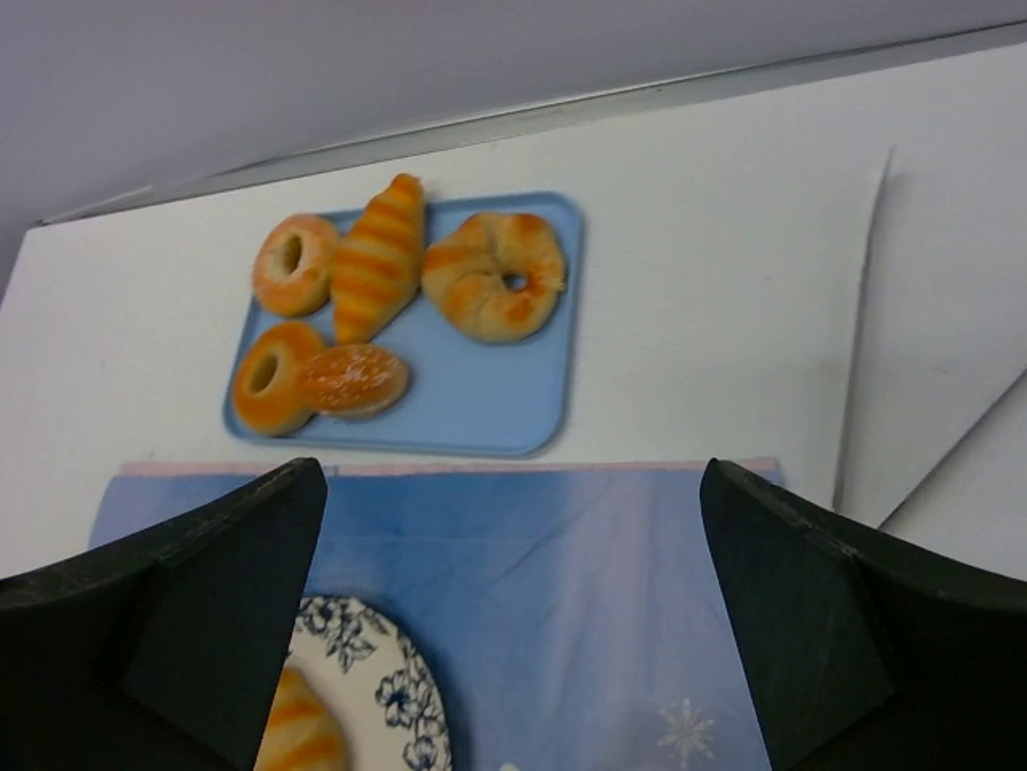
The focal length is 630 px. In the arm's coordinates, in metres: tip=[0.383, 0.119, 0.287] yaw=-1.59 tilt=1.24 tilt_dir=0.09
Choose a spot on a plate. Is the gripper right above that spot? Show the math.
Plate: pixel (361, 665)
Where the gripper would land: (655, 569)
Error right in the image ≈ -0.204 m
Error up in the image ≈ -0.059 m
Image right, in the arm's axes = (cos(yaw), sin(yaw)) = (cos(-1.59), sin(-1.59)) = (-0.019, -1.000)
Image up, in the arm's axes = (-sin(yaw), cos(yaw)) = (1.000, -0.019)
Move = error right * image right + error up * image up = -0.204 * (-0.019, -1.000) + (-0.059) * (1.000, -0.019) = (-0.055, 0.205) m
New position = tip + move = (0.383, 0.119) + (-0.055, 0.205) = (0.328, 0.324) m
Distance to move = sqrt((-0.055)^2 + 0.205^2) = 0.212 m
Lined up (within 0.02 m)? 0.212 >= 0.02, so no
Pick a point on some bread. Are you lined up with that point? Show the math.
Bread: pixel (376, 265)
Where the gripper would land: (655, 569)
Error right in the image ≈ -0.193 m
Error up in the image ≈ 0.233 m
Image right, in the arm's axes = (cos(yaw), sin(yaw)) = (cos(-1.59), sin(-1.59)) = (-0.019, -1.000)
Image up, in the arm's axes = (-sin(yaw), cos(yaw)) = (1.000, -0.019)
Move = error right * image right + error up * image up = -0.193 * (-0.019, -1.000) + 0.233 * (1.000, -0.019) = (0.237, 0.189) m
New position = tip + move = (0.383, 0.119) + (0.237, 0.189) = (0.620, 0.308) m
Distance to move = sqrt(0.237^2 + 0.189^2) = 0.303 m
Lined up (within 0.02 m)? 0.303 >= 0.02, so no
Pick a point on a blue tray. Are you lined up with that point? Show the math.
Blue tray: pixel (478, 400)
Where the gripper would land: (655, 569)
Error right in the image ≈ -0.121 m
Error up in the image ≈ 0.127 m
Image right, in the arm's axes = (cos(yaw), sin(yaw)) = (cos(-1.59), sin(-1.59)) = (-0.019, -1.000)
Image up, in the arm's axes = (-sin(yaw), cos(yaw)) = (1.000, -0.019)
Move = error right * image right + error up * image up = -0.121 * (-0.019, -1.000) + 0.127 * (1.000, -0.019) = (0.129, 0.119) m
New position = tip + move = (0.383, 0.119) + (0.129, 0.119) = (0.512, 0.238) m
Distance to move = sqrt(0.129^2 + 0.119^2) = 0.176 m
Lined up (within 0.02 m)? 0.176 >= 0.02, so no
